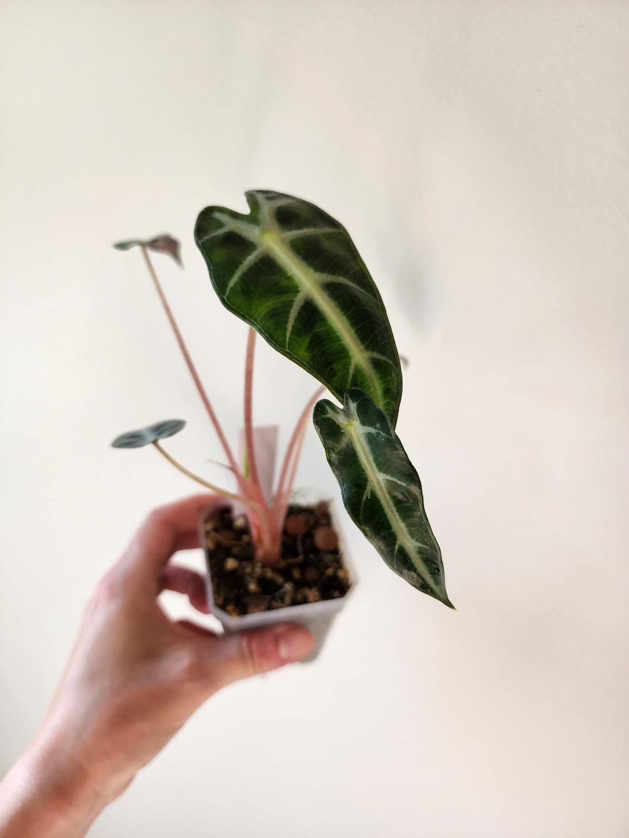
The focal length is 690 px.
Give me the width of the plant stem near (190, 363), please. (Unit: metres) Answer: About 0.003 metres
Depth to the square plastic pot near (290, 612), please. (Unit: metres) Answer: About 0.373 metres
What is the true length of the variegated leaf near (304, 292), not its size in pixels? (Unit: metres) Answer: About 0.095 metres
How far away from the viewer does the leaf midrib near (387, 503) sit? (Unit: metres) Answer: About 0.235 metres
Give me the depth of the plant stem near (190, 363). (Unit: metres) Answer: About 0.351 metres
